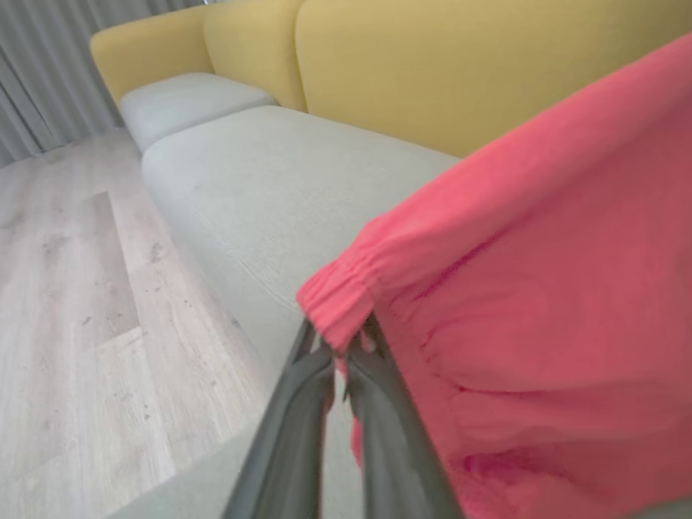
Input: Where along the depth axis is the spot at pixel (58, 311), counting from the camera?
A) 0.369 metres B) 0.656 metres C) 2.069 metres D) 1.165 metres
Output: D
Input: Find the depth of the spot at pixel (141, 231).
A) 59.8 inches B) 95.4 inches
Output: A
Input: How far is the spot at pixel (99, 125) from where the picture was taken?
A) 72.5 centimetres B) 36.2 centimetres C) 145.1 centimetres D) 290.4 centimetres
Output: D
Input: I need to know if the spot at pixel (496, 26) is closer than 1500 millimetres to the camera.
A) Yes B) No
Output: A
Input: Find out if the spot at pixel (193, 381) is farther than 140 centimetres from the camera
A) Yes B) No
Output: B
